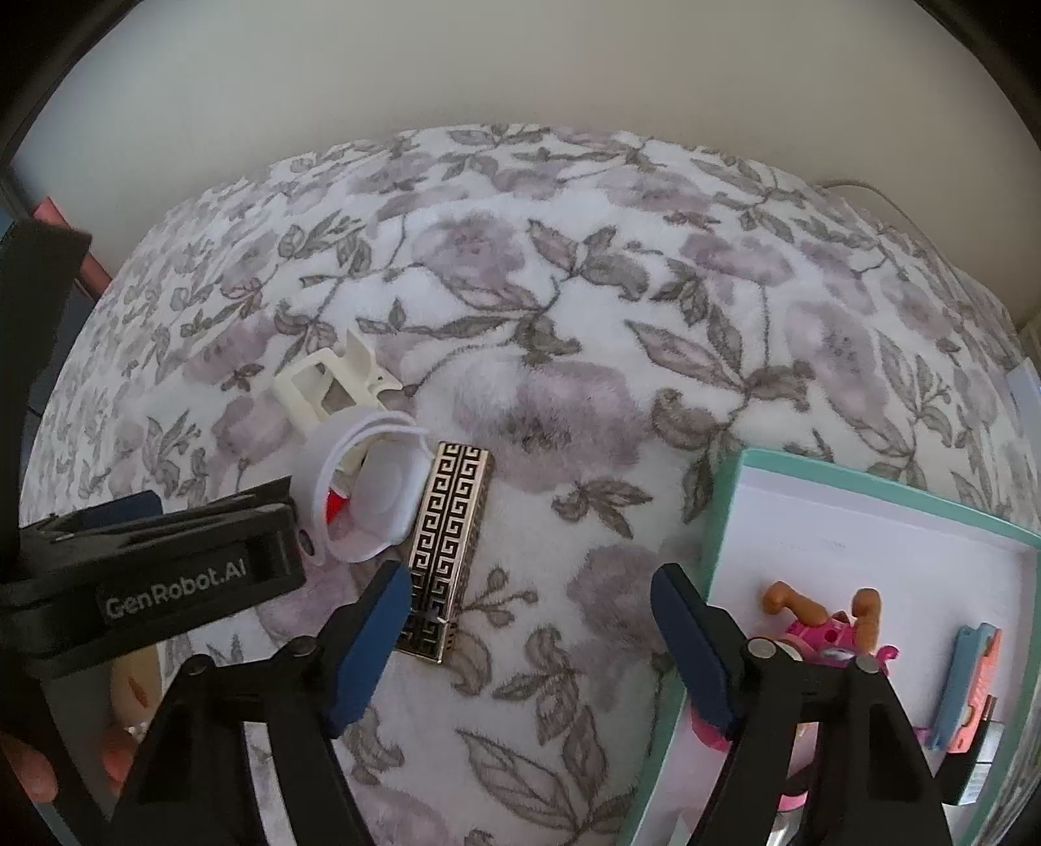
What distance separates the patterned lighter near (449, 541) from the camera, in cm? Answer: 13.7 centimeters
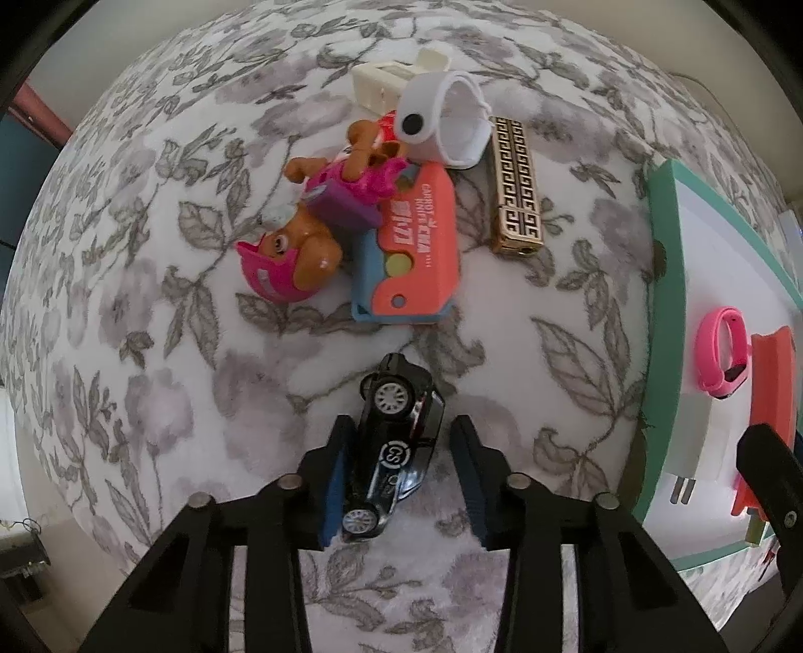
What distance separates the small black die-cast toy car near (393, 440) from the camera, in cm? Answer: 9.8 centimeters
